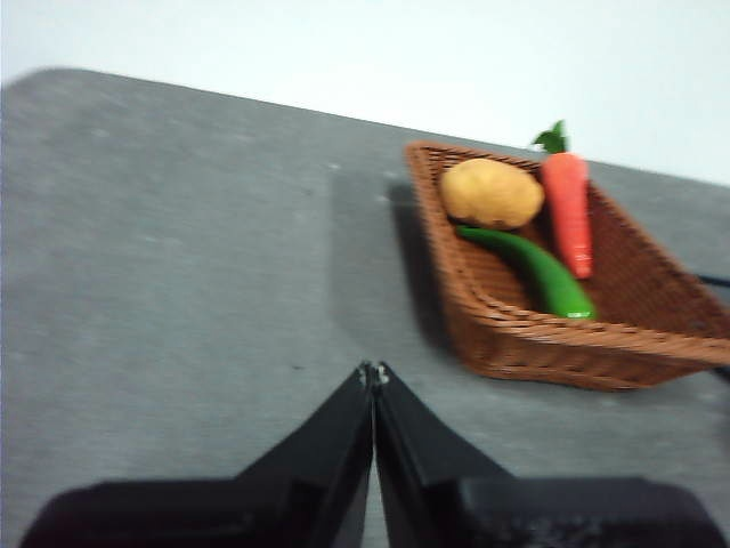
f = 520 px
What about the yellowish fruit, within 0.17 m of the jaw tips? Write 1 for yes and 0 for no.
Answer:
0
Determine if the end effector, advanced 0.069 m along its pointing direction, would still be short of the basket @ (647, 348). Write 1 for yes and 0 for no.
Answer:
1
closest to fingertips? the carrot / the long glossy green pepper
Answer:
long glossy green pepper
